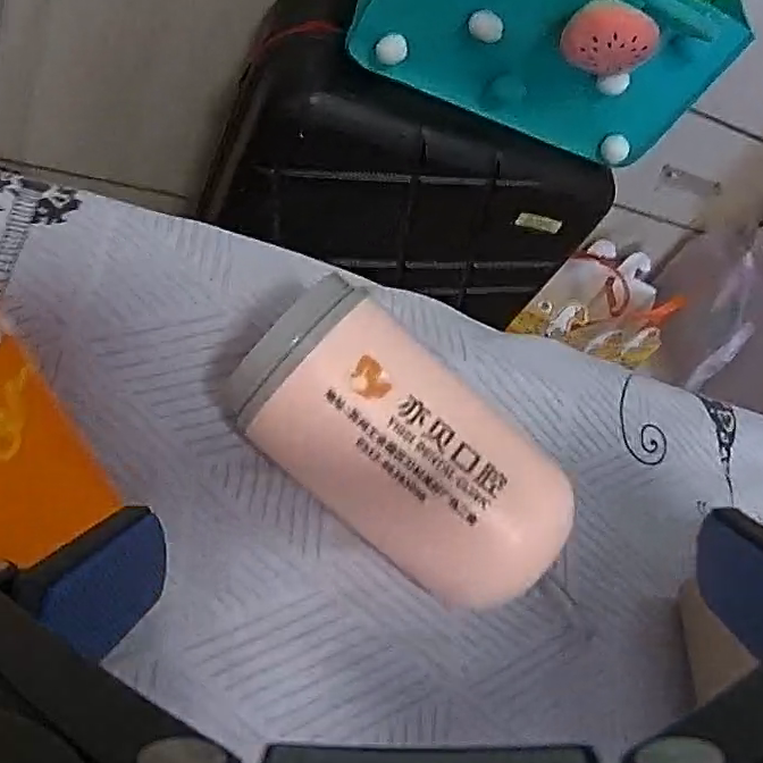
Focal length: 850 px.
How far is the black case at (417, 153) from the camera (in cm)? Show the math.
True size ≈ 36.3 cm
Opposite edges: (239, 88), (600, 220)
Apparent size = √((600 - 239)² + (220 - 88)²) = 384 px
Distance from the camera = focal length · true size / apparent size = 850 · 36.3 / 384 = 80.4 cm
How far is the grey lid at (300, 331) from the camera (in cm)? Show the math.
True size ≈ 5.6 cm
Opposite edges: (229, 409), (348, 279)
Apparent size = √((348 - 229)² + (409 - 279)²) = 176 px
Distance from the camera = focal length · true size / apparent size = 850 · 5.6 / 176 = 27.0 cm
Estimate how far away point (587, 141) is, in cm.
76.0
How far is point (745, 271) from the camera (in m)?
1.143
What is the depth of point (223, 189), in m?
0.781
